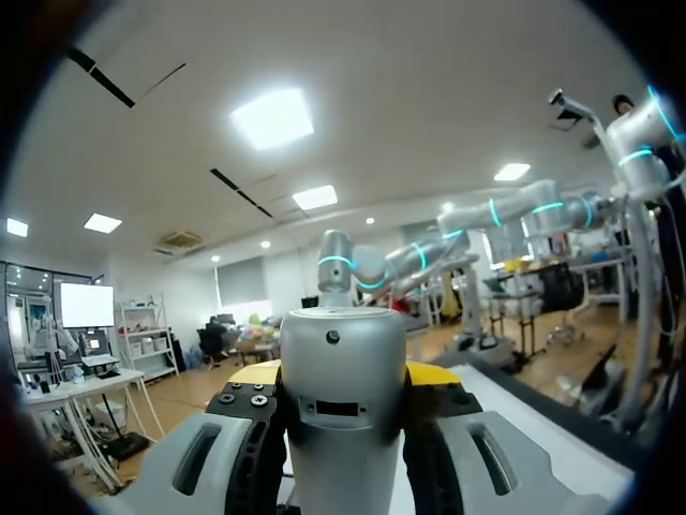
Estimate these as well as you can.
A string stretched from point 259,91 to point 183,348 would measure 5.0 m.
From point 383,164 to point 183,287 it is 4.9 m.
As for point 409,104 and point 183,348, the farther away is point 183,348.
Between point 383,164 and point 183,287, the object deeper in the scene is point 183,287.
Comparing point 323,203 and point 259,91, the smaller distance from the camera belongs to point 259,91.
